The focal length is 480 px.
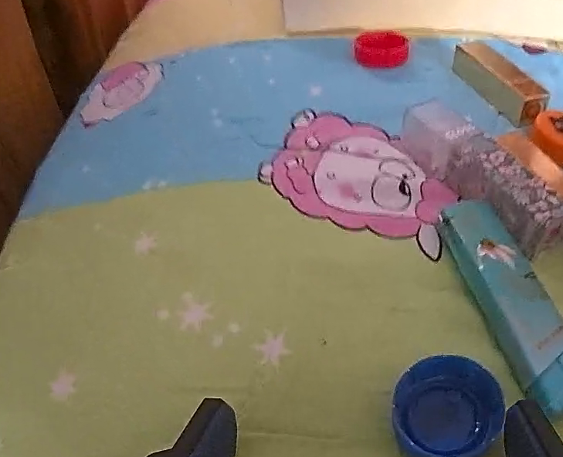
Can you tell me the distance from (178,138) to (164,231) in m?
0.06

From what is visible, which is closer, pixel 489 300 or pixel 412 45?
pixel 489 300

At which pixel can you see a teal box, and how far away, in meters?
(517, 308), 0.128 meters

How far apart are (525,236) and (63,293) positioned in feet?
0.55

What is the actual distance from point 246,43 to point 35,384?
0.22 meters

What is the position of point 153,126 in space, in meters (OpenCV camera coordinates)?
(-0.064, -0.051, 0.226)

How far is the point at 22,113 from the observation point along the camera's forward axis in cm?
24.9

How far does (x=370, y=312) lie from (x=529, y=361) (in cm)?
5.1

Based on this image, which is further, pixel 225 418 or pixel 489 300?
pixel 489 300

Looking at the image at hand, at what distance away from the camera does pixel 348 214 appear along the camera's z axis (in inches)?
6.83

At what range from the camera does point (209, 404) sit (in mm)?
109

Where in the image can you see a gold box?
(498, 82)

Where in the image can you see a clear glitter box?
[486,176]

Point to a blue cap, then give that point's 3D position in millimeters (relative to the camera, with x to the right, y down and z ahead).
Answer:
(445, 418), at (44, 52, 118)

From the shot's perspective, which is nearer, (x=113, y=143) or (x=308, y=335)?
(x=308, y=335)

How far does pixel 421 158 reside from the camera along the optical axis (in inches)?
7.46

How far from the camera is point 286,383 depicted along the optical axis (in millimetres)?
131

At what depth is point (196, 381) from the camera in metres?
0.14

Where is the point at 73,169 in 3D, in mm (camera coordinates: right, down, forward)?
(-100, -30, 213)

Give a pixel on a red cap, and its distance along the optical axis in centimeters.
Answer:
(382, 50), 25.2 centimeters

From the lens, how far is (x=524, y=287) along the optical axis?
0.435ft

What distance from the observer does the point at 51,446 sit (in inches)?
4.88
